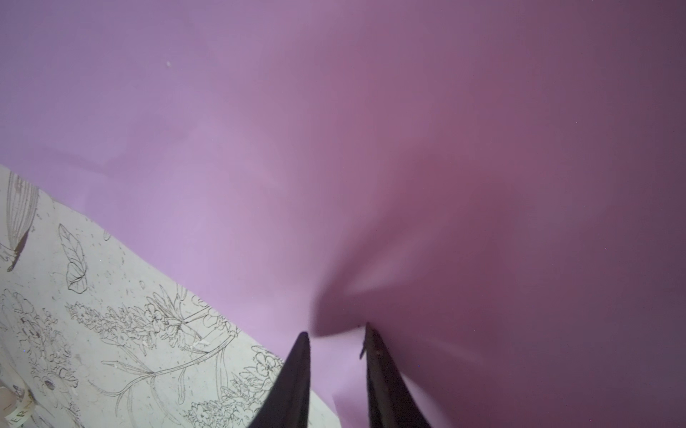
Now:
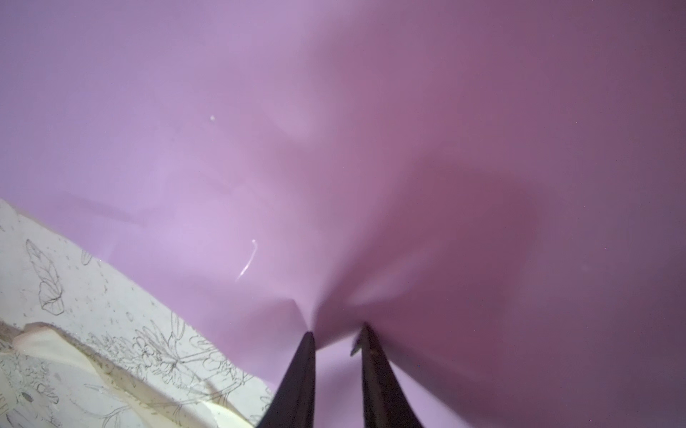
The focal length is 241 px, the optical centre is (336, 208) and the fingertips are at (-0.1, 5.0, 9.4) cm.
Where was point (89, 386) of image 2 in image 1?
[105, 363]
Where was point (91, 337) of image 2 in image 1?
[109, 311]
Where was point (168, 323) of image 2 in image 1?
[174, 285]
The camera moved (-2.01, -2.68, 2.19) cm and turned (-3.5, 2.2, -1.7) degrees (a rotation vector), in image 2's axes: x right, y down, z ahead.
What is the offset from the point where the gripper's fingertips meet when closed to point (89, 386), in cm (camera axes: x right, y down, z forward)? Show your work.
Same point in image 1: (105, 363)
Lens distortion: small
Without the rotation = (105, 363) rotated by (3.5, -2.2, 1.7) degrees = (91, 341)
Shift in y = 341 - 386 = -45 px
Pixels from centre = 341 - 208 = 133 px
Depth = (focal length * move down - pixels from centre * move ahead) / shift = (241 * (-2.68) - 133 * 2.19) / (-45) = (-645.88 - 291.27) / (-45) = -937.15 / (-45) = 20.8 cm
Right of the camera: about -21.4 cm
Down from the camera: about 14.5 cm
From the fingertips = (right, down, depth) - fingertips = (-21.4, 14.5, 20.8) - (-0.1, 5.0, 9.4) = (-21.3, 9.5, 11.4) cm
Between the fingers? no
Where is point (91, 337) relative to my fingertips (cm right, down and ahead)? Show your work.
Same point in image 1: (109, 311)
Lens distortion: small
Without the rotation = (109, 311) rotated by (3.5, -2.2, 1.7) degrees = (94, 291)
Shift in y = 291 - 337 = -46 px
Pixels from centre = 291 - 208 = 83 px
Depth = (focal length * move down - pixels from centre * move ahead) / shift = (241 * (-2.68) - 83 * 2.19) / (-46) = (-645.88 - 181.77) / (-46) = -827.65 / (-46) = 18.0 cm
Right of the camera: about -18.3 cm
Down from the camera: about 9.1 cm
From the fingertips = (right, down, depth) - fingertips = (-18.3, 9.1, 18.0) - (-0.1, 5.0, 9.4) = (-18.2, 4.1, 8.6) cm
Between the fingers? no
